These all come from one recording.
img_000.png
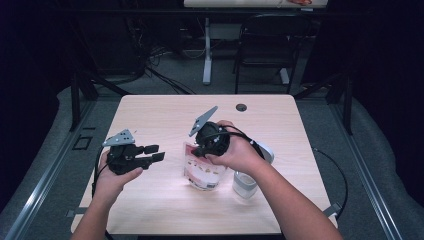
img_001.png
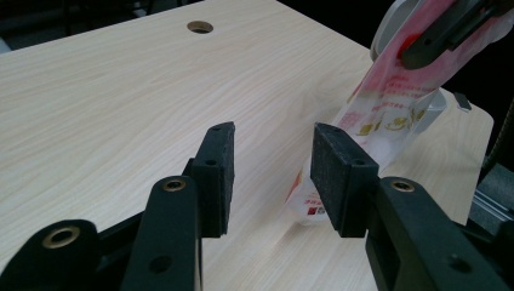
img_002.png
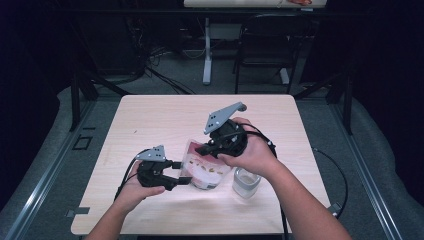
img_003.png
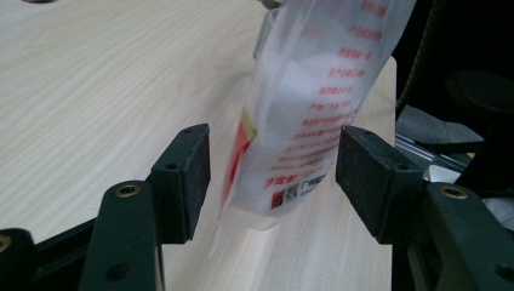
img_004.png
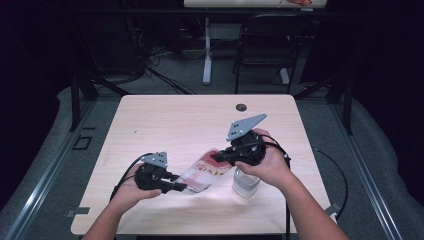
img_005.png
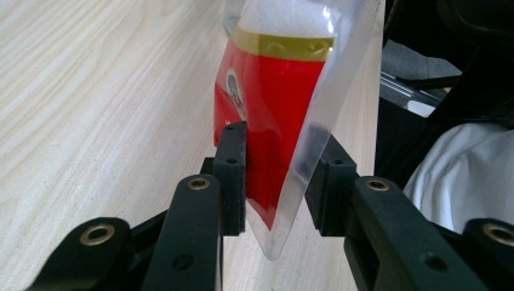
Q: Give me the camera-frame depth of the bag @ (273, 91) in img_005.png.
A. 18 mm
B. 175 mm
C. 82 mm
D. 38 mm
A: C
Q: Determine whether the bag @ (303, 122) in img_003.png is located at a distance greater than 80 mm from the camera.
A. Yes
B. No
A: A
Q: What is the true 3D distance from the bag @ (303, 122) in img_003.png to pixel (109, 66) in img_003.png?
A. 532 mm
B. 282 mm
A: B
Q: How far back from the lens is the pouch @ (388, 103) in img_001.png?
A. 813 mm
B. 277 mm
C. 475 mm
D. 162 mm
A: D
